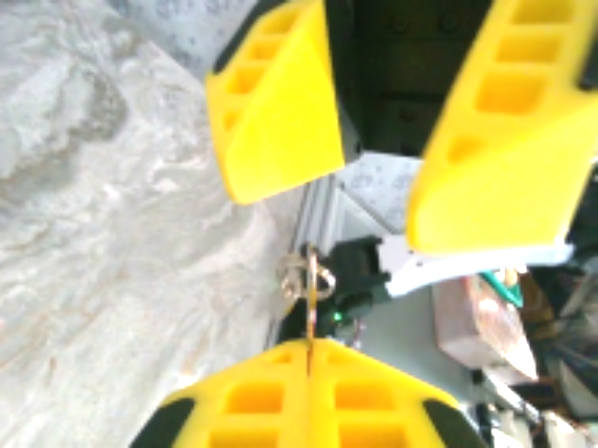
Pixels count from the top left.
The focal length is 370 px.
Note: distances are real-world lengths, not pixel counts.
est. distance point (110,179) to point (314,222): 33.1 cm
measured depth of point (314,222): 63.9 cm
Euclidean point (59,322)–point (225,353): 16.9 cm
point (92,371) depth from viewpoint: 32.0 cm
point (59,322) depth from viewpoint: 32.0 cm
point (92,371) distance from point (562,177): 37.1 cm
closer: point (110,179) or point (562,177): Point (562,177)
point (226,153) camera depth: 8.7 cm
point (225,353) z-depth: 41.5 cm
